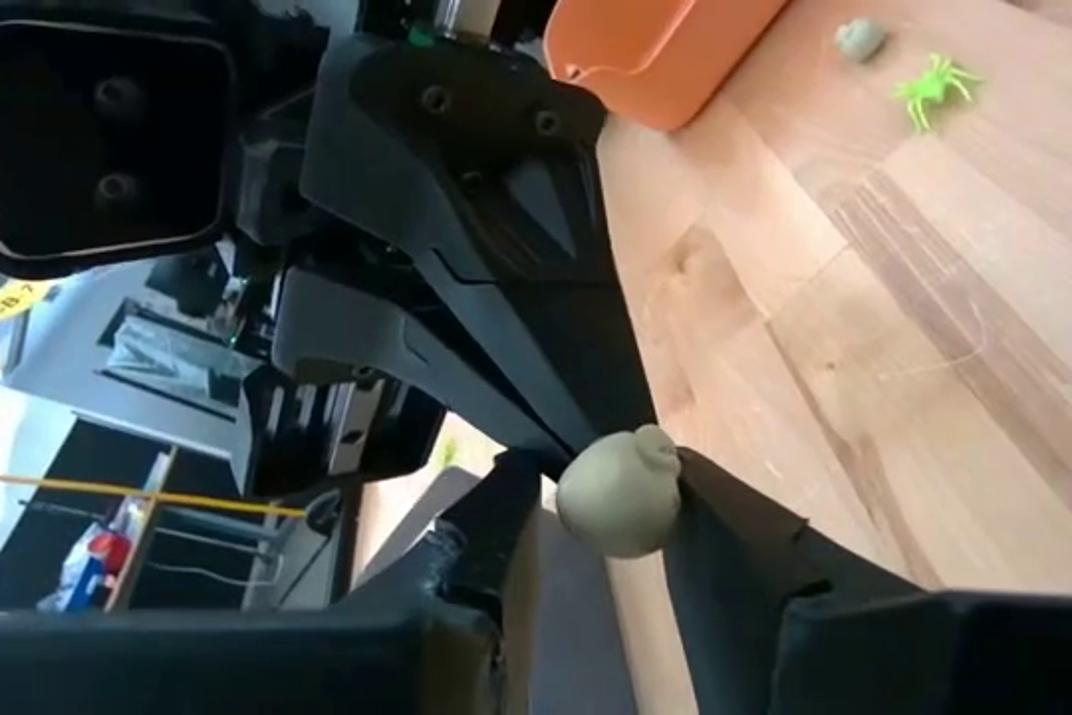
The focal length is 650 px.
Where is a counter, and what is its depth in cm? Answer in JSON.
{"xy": [938, 358], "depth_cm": 20.9}
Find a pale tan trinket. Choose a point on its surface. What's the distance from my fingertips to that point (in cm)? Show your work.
Where the fingertips would meet: at (604, 475), depth ≈ 11.0 cm
Pale tan trinket: at (620, 489), depth ≈ 9.1 cm
Forward = object depth − fingertip depth = 9.1 − 11.0 = -1.9 cm
Right of the fingertips ≈ 0.1 cm
Down from the fingertips ≈ -0.1 cm
Straight-line distance = √(forward² + right² + down²) = √((-1.9)² + 0.1² + (-0.1)²) = 1.9 cm
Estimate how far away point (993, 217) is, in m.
0.210
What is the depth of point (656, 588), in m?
0.280
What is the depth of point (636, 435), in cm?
9.6
